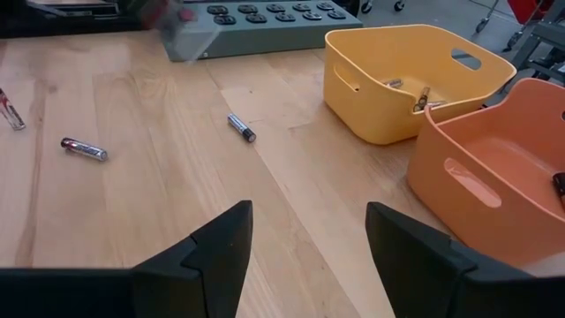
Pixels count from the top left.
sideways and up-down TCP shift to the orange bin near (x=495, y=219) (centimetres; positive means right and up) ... +13.6, -5.2
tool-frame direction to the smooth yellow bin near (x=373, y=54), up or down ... up
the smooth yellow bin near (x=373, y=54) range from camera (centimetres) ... 38.3
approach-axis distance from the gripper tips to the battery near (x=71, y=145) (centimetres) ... 14.8
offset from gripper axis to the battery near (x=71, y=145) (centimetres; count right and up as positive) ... -20.2, -2.2
